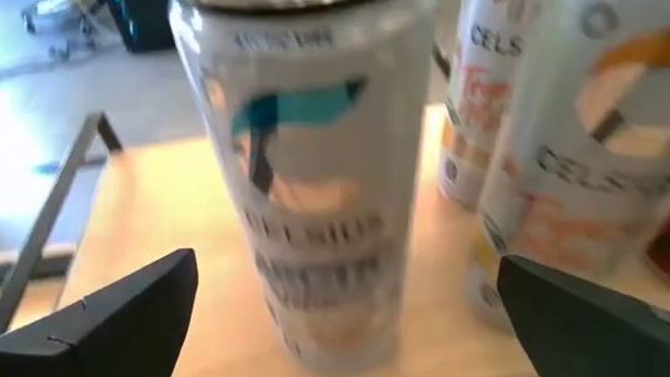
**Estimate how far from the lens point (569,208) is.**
12.5 cm

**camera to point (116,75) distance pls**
249.5 cm

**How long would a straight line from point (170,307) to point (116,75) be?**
284.3 cm

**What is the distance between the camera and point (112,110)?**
222.1 cm

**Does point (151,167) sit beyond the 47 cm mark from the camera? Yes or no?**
no

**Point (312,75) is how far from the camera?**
7.8 cm

